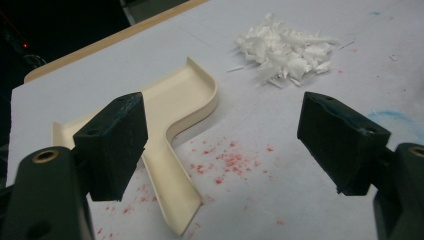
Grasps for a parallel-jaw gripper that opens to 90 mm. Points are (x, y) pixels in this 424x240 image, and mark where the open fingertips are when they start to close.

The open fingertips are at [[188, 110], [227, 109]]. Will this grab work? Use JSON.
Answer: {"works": true}

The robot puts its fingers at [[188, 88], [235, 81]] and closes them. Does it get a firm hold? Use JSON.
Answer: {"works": true}

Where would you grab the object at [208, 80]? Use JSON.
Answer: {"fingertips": [[201, 100], [229, 104]]}

